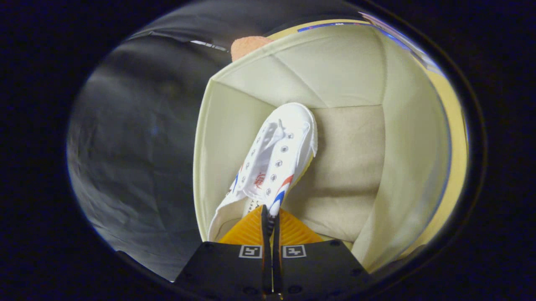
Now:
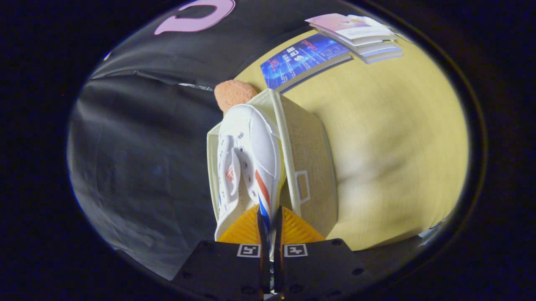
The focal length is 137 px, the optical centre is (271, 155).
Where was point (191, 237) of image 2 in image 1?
[168, 215]
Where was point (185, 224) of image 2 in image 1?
[164, 200]
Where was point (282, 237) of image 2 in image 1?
on the gripper
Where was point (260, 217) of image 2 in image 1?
on the gripper
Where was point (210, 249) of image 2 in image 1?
on the gripper
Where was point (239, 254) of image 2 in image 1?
on the gripper
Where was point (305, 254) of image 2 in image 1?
on the gripper
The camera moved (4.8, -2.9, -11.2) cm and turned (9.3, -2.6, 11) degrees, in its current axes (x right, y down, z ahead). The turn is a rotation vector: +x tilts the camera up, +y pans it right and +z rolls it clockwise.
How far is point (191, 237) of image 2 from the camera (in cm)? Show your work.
In image 1: (168, 215)
Lens distortion: too large to triangulate
Depth ≈ 50.0 cm
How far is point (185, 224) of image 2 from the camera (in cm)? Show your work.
In image 1: (164, 200)
Lens distortion: too large to triangulate
Depth ≈ 51.0 cm
